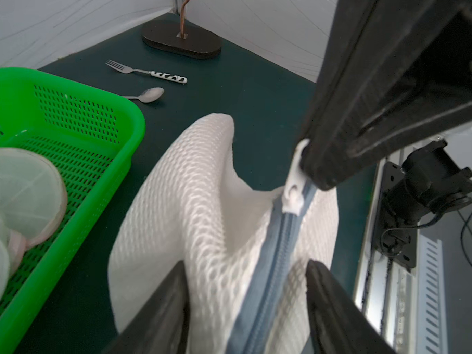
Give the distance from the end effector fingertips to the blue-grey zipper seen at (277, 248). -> 2.6 cm
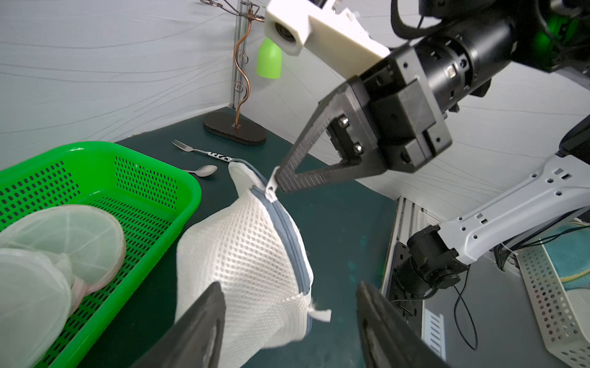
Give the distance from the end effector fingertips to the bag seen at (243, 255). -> 5.2 cm
